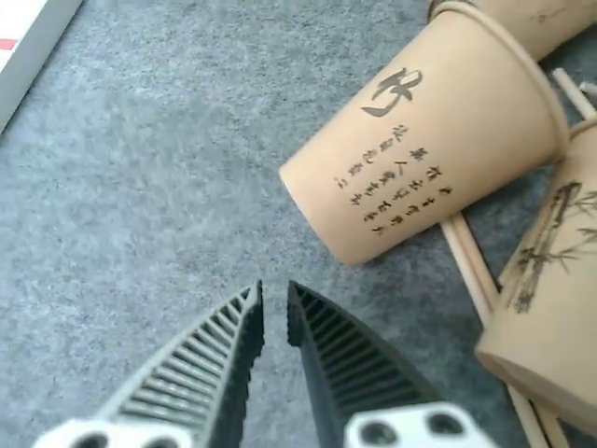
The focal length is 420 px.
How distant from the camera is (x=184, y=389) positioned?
0.286 feet

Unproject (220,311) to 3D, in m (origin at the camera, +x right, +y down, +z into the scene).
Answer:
(-0.021, 0.024, 0.116)

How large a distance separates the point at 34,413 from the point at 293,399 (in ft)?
0.404

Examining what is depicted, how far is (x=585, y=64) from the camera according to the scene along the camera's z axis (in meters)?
0.214

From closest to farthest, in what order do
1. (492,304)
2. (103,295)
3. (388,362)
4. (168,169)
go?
(388,362) → (492,304) → (103,295) → (168,169)

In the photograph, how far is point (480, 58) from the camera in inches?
5.35

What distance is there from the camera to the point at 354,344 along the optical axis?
0.102 meters

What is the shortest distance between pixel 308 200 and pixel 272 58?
13.0cm

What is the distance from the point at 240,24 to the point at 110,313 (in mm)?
191

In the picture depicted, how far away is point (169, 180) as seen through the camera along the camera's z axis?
23.3cm

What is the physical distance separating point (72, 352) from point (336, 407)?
170 mm

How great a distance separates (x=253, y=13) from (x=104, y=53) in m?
0.104

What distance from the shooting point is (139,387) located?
0.087 metres

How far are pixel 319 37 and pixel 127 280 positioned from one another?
177 millimetres

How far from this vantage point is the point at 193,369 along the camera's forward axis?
9.3 centimetres

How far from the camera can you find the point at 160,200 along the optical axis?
0.229 meters

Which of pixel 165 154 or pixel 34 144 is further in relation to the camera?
pixel 34 144

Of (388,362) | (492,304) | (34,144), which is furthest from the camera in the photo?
(34,144)

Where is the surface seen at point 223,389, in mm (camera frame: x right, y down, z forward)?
(-15, 34, 87)

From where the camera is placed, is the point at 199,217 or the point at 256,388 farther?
the point at 199,217

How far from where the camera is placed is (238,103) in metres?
0.245

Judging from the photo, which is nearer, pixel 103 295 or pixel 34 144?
pixel 103 295

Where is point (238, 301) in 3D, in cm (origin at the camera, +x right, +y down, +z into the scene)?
(-1.7, 2.2, 12.2)
